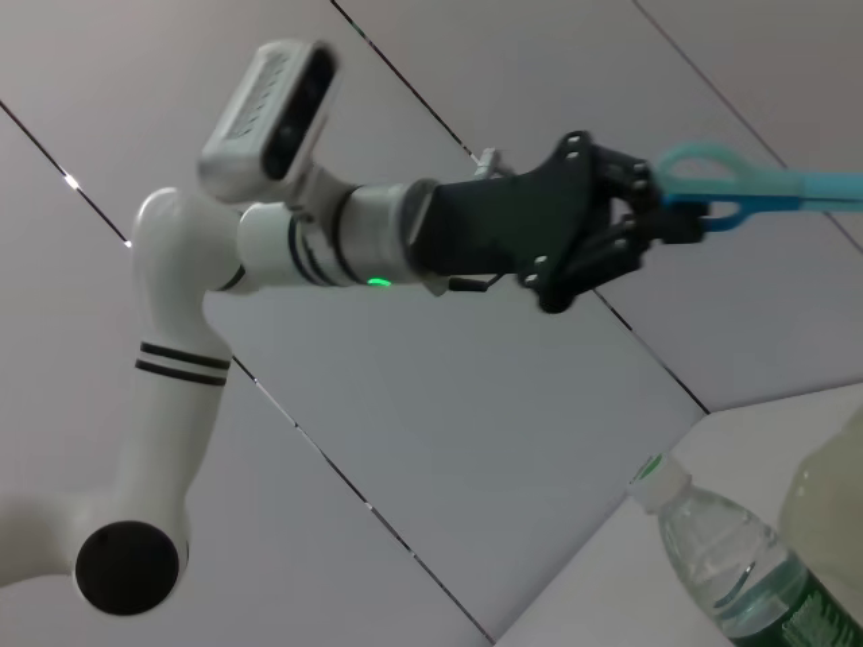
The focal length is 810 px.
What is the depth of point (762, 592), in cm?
43.1
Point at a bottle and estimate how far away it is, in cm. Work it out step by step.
Position in the image: (753, 587)
Edges: (697, 604), (776, 535)
Apparent size = √((776 − 697)² + (604 − 535)²) = 105 px
True size ≈ 5.7 cm
Depth = focal length × true size ÷ apparent size = 810 × 5.7 ÷ 105 = 44.0 cm
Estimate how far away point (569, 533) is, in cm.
103.4
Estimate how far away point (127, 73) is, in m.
0.99
